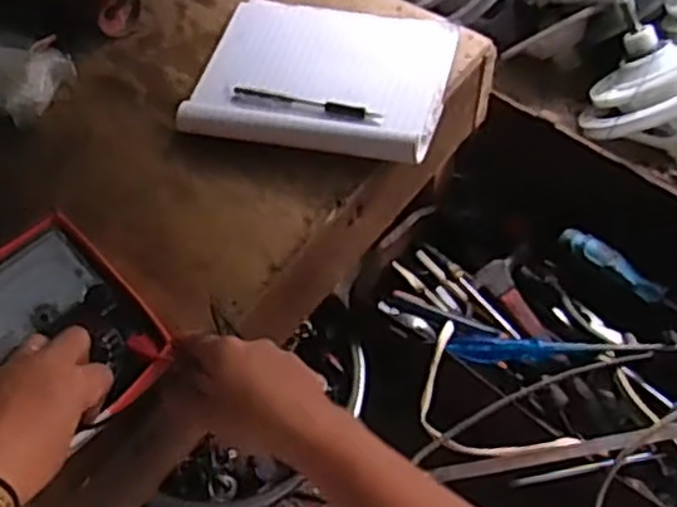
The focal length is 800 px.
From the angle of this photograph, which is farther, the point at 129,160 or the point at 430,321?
the point at 430,321

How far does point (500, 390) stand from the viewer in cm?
80.3

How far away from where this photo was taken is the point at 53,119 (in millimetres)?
722

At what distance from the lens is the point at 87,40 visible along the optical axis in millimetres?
781

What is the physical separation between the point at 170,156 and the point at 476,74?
302mm

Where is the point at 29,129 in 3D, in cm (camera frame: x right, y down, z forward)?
(-27.8, -11.2, 71.5)

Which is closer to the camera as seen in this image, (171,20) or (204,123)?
(204,123)

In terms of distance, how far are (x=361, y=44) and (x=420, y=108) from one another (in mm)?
101

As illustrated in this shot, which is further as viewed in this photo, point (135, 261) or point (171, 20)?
point (171, 20)

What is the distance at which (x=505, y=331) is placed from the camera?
2.745 feet

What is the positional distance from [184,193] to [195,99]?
0.097 meters

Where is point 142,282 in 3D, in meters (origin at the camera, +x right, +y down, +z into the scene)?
(-0.153, 0.023, 0.624)

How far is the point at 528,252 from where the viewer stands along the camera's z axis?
2.838ft

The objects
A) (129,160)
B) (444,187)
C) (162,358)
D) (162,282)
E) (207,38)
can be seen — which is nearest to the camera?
(162,358)

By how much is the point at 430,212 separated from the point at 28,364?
1.706 ft

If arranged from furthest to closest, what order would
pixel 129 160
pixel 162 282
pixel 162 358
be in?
1. pixel 129 160
2. pixel 162 282
3. pixel 162 358

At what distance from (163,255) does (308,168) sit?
141mm

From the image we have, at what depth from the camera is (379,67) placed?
737mm

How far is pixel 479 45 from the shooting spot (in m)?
0.758

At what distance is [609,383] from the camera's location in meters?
0.782

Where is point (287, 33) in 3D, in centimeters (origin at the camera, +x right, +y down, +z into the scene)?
(-4.9, -21.0, 76.5)

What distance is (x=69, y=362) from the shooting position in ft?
1.589

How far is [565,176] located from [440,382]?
24.5cm
